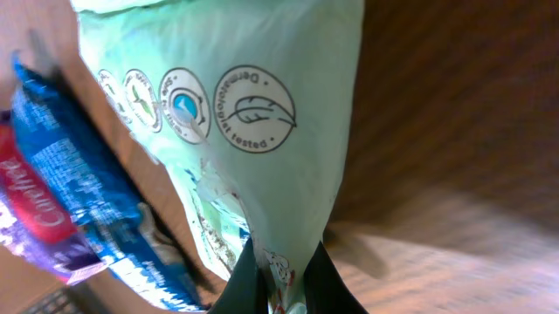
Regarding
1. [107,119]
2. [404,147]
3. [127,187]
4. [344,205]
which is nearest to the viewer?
[404,147]

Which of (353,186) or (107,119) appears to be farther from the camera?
(107,119)

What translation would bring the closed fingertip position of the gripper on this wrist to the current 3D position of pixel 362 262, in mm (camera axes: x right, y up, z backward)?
(30, -2, -4)

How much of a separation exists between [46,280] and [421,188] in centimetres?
127.1

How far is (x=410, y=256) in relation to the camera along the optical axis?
0.09 meters

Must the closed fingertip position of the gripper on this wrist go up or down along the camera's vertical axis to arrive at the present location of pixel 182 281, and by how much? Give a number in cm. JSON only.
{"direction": "down", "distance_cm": 4.8}

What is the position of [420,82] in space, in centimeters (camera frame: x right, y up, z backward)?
(3.1, 1.6, -6.1)

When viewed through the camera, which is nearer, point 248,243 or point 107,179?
point 248,243

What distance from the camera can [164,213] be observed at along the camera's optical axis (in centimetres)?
17.9

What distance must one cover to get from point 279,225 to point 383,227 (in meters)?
0.03

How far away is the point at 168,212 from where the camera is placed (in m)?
0.18

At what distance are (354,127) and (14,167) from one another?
0.739 ft

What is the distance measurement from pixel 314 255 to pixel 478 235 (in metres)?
0.04

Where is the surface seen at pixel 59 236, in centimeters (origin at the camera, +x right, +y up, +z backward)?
(-14.5, -5.4, -18.7)

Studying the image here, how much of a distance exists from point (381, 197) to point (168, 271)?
15.6 centimetres

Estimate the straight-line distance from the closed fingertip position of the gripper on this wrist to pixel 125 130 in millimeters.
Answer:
113

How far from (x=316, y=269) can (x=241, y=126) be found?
0.04 m

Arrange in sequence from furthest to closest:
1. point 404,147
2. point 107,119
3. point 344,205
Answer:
1. point 107,119
2. point 344,205
3. point 404,147

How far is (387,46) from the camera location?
2.42 inches

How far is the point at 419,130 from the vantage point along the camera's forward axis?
6.6cm

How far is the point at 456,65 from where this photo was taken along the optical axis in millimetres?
56

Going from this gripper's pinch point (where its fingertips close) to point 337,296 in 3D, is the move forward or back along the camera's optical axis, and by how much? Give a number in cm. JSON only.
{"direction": "back", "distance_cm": 3.6}

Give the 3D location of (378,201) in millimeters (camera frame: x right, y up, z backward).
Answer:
(30, -13, -82)

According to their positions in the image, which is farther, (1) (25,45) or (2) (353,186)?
(1) (25,45)

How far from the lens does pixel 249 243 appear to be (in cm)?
8.7

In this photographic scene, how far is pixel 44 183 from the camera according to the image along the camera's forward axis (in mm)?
193

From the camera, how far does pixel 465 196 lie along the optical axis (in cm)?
6.7
